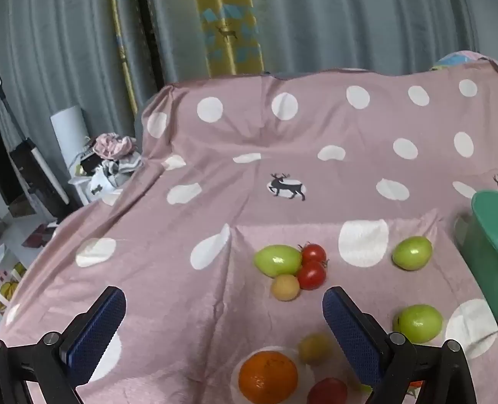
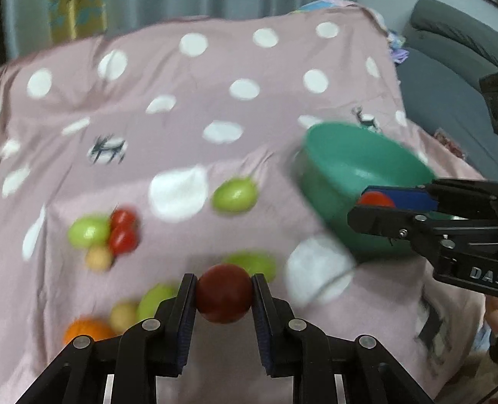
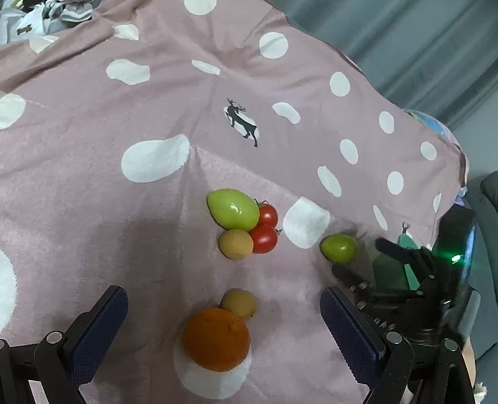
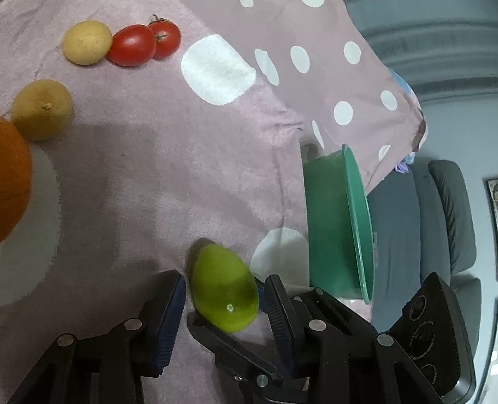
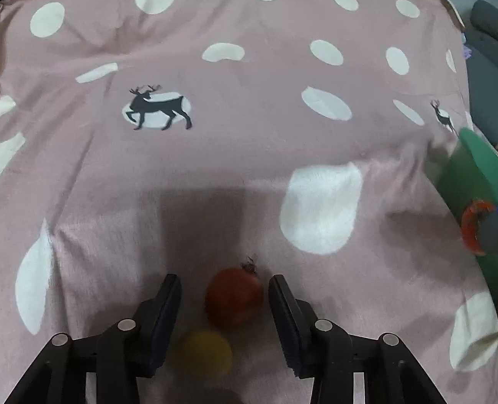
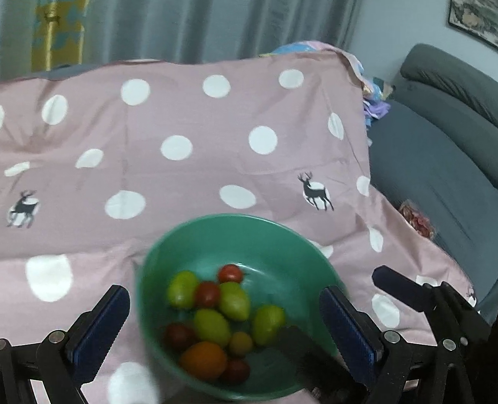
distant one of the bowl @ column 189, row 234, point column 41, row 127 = Point column 41, row 127.
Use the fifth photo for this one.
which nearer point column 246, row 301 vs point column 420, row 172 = Point column 246, row 301.
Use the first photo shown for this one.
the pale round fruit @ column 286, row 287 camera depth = 8.3in.
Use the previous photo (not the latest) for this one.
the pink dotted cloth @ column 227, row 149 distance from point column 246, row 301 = 4.7in.
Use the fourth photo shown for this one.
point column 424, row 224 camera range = 32.4in.
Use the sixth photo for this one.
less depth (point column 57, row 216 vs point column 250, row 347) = Point column 250, row 347.
